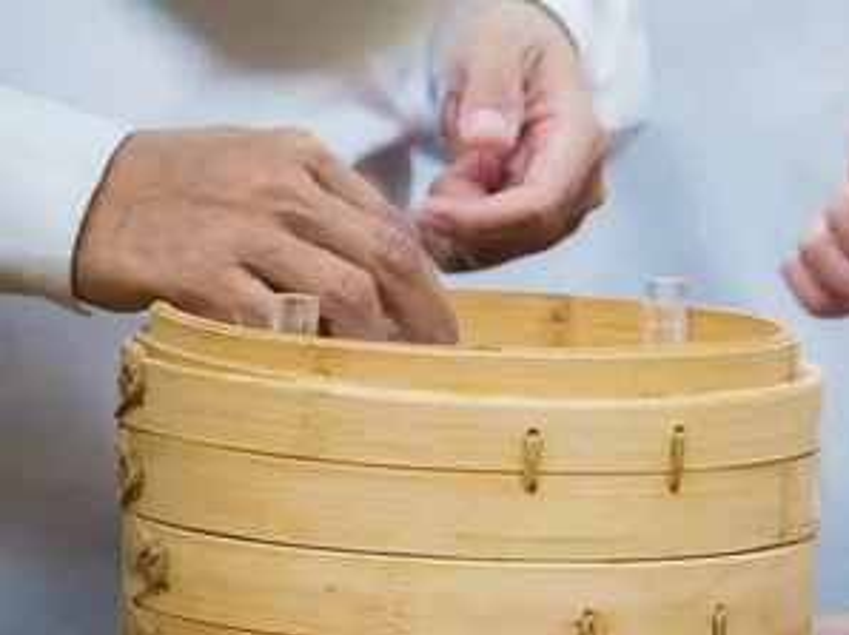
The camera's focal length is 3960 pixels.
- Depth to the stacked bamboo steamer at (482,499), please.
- ~1.47 meters.
